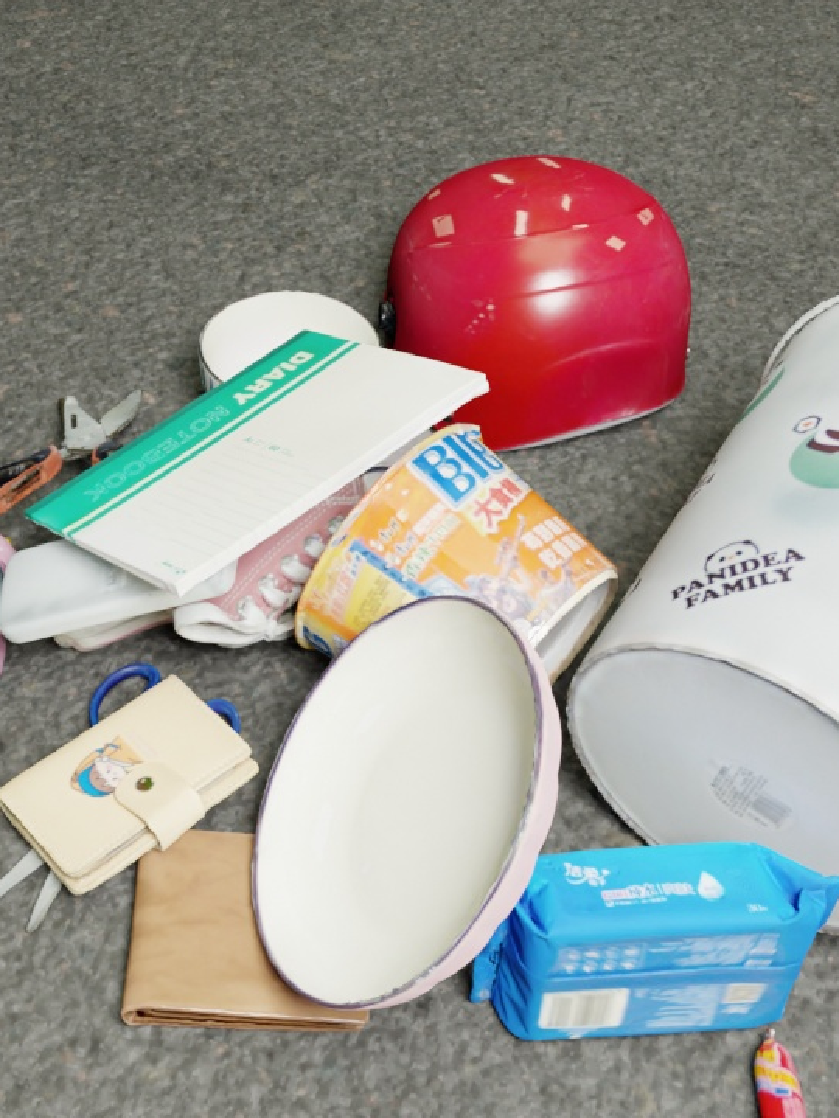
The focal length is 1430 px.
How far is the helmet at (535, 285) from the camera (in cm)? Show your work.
Opposite edges: (379, 308), (691, 306)
Physical span across the line of sight ≈ 20.8 cm
Apparent span = √((691 - 379)² + (308 - 306)²) = 312 px
Depth = focal length × physical span / apparent span = 1430 × 20.8 / 312 = 95.3 cm
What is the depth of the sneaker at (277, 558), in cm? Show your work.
Opposite edges: (57, 642), (422, 438)
Physical span across the line of sight ≈ 23.1 cm
Apparent span = √((422 - 57)² + (642 - 438)²) = 418 px
Depth = focal length × physical span / apparent span = 1430 × 23.1 / 418 = 79.0 cm
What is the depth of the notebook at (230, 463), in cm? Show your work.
Opposite edges: (27, 512), (488, 385)
Physical span across the line of sight ≈ 25.2 cm
Apparent span = √((488 - 27)² + (512 - 385)²) = 478 px
Depth = focal length × physical span / apparent span = 1430 × 25.2 / 478 = 75.4 cm
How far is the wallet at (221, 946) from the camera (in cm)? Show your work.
Opposite edges: (120, 1012), (367, 1012)
Physical span across the line of sight ≈ 11.9 cm
Apparent span = 367 - 120 = 247 px
Depth = focal length × physical span / apparent span = 1430 × 11.9 / 247 = 68.9 cm
